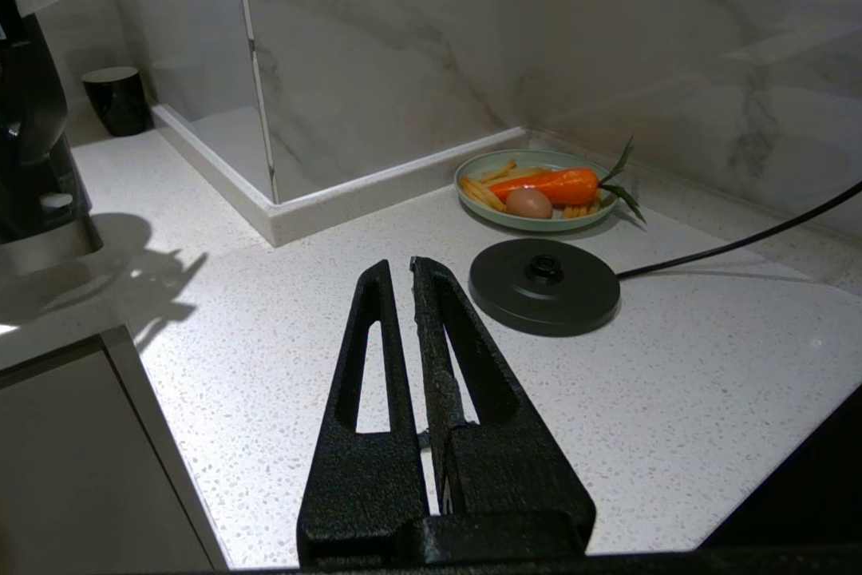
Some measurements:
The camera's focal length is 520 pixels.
Am I right that the small black cup is wider than 5.4 inches? Write 1 for yes and 0 for no.
Answer: 0
Estimate, in the real 3D scene, the distance from the small black cup to the white speckled counter. Give it in inches. Say it as you would aloud.
Answer: twenty-four inches
Camera-wise, the small black cup or the kettle, which is closer?
Answer: the kettle
